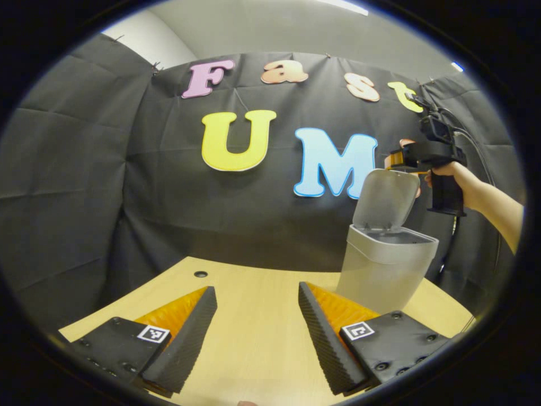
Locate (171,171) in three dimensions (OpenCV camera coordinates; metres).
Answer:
(-0.462, -0.176, 0.747)

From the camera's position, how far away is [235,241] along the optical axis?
0.770 meters

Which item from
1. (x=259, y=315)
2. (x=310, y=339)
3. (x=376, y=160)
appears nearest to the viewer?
(x=310, y=339)

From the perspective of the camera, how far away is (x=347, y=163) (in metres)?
0.712

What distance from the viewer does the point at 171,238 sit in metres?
0.778

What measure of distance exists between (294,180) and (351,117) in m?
0.464

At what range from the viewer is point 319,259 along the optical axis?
766 mm

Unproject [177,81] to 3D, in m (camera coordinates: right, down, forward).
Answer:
(-0.516, -0.821, 0.717)

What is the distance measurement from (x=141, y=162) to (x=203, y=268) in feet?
2.261

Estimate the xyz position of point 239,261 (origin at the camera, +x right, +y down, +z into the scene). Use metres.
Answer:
(-0.138, 0.308, 0.780)

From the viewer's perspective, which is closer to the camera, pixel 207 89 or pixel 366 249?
pixel 366 249

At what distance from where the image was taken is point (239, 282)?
0.623 meters

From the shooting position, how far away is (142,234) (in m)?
0.771

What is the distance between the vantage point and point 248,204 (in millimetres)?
754

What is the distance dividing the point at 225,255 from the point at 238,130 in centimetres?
65.3

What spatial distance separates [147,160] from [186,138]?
247 mm

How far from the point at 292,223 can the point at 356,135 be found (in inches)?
21.29

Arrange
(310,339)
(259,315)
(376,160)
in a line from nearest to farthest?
1. (310,339)
2. (259,315)
3. (376,160)

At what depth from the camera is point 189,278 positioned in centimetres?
59.7

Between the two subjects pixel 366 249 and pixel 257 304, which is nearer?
pixel 366 249

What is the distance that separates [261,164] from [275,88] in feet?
1.513

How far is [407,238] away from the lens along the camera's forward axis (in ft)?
1.445
